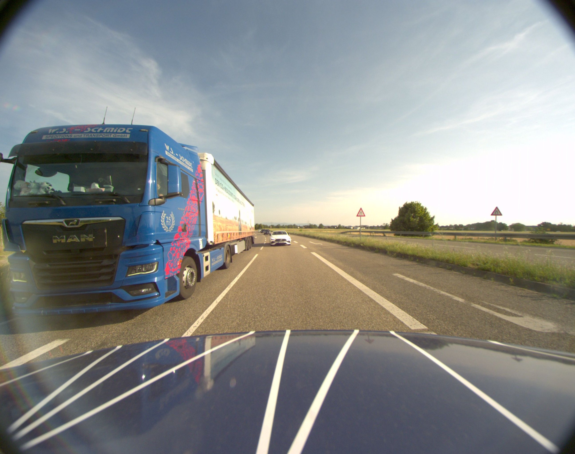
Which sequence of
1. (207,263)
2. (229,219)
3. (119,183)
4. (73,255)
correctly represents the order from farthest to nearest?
1. (229,219)
2. (207,263)
3. (119,183)
4. (73,255)

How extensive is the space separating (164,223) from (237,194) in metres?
7.57

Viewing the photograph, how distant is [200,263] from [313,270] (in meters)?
4.40

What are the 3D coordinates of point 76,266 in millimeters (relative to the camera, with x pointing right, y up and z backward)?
(-3390, -590, -3229)

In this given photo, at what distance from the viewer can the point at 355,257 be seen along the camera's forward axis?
11.0 meters

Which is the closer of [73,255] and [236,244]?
[73,255]

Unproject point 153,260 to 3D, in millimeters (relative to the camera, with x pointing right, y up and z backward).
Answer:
(-2357, -552, -3533)

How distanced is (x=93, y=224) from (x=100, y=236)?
220 mm

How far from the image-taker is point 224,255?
25.7ft

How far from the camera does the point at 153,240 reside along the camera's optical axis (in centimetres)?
356

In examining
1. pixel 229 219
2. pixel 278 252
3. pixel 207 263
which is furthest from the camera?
pixel 278 252

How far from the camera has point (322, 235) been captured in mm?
28585

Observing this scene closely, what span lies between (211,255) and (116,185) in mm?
3117

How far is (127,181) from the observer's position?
16.7 feet

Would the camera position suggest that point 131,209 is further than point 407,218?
No

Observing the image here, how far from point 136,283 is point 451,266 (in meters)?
8.97

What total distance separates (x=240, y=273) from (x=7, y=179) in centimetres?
591

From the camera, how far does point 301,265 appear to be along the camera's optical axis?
9087 mm

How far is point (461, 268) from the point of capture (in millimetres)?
6587

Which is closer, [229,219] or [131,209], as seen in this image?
[131,209]

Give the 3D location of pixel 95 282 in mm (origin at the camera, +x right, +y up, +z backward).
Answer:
(-3104, -850, -3249)

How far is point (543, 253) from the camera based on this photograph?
33.4 ft

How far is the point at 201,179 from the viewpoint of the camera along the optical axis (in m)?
6.09
